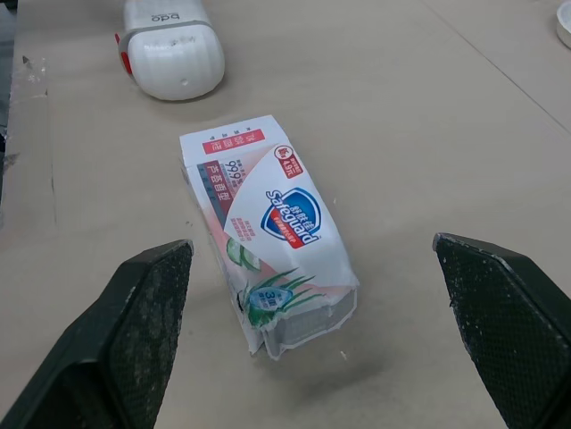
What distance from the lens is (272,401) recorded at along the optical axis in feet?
0.50

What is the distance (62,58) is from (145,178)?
0.524ft

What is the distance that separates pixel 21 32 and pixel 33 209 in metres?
0.20

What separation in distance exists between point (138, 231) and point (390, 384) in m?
0.15

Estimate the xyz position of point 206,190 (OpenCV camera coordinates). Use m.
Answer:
(-0.040, -0.012, 0.174)

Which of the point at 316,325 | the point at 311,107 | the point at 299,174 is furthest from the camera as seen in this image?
the point at 311,107

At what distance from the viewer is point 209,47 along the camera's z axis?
0.24m

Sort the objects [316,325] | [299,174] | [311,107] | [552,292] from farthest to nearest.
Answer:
1. [311,107]
2. [299,174]
3. [316,325]
4. [552,292]

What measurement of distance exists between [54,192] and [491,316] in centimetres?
23.6

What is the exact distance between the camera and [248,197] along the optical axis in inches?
6.76

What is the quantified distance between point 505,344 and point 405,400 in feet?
0.33

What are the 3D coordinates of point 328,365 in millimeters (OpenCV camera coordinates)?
(19, 70, 163)

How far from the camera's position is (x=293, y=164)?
0.596ft

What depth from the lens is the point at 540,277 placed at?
69 millimetres

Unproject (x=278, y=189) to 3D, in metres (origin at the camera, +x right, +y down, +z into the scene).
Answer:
(-0.004, -0.013, 0.173)

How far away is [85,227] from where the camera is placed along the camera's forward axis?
7.92 inches

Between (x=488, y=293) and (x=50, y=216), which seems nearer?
(x=488, y=293)

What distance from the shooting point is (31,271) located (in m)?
0.18

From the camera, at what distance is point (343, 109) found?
0.26m

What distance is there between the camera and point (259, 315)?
131mm

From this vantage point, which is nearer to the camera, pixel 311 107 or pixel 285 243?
pixel 285 243

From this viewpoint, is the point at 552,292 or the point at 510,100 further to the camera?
the point at 510,100

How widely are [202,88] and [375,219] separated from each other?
155mm
